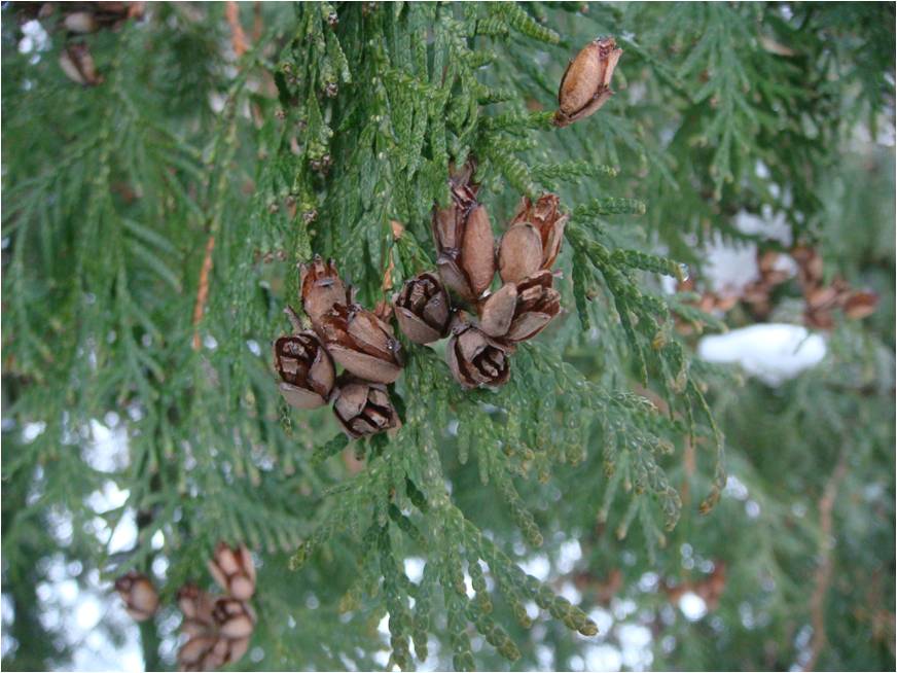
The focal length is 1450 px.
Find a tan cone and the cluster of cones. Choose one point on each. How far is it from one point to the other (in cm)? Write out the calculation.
Tan cone: pixel (586, 81), depth ≈ 16.8 cm
Cluster of cones: pixel (426, 312), depth ≈ 16.3 cm
Offset across the image ≈ 3.2 cm
Depth offset = 16.8 - 16.3 = 0.5 cm
Total distance = sqrt(offset across the image^2 + depth offset^2) = sqrt(3.2^2 + 0.5^2) = 3.2 cm
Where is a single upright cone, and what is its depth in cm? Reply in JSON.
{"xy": [464, 241], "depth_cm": 16.3}
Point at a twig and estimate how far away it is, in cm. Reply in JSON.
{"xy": [203, 291], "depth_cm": 24.3}
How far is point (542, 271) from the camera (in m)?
0.159
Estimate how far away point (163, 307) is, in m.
0.260
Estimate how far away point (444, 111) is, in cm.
17.7
